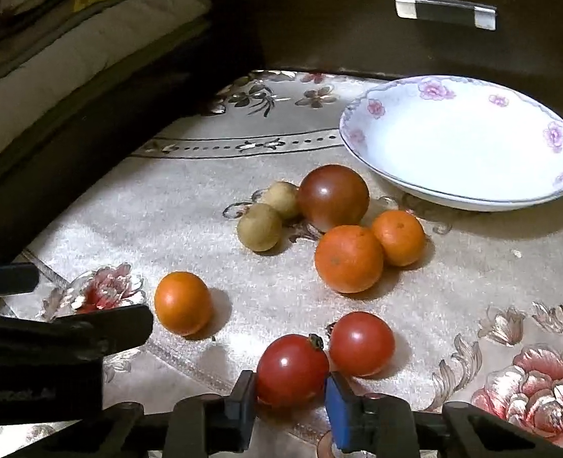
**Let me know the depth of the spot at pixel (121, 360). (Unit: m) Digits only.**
0.19

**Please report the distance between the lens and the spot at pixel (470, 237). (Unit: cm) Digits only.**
21

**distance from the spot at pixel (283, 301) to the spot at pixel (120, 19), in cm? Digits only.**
33

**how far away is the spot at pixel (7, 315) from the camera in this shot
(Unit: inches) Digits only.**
9

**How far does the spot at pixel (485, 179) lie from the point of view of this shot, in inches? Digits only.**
9

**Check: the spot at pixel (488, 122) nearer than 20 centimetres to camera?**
No

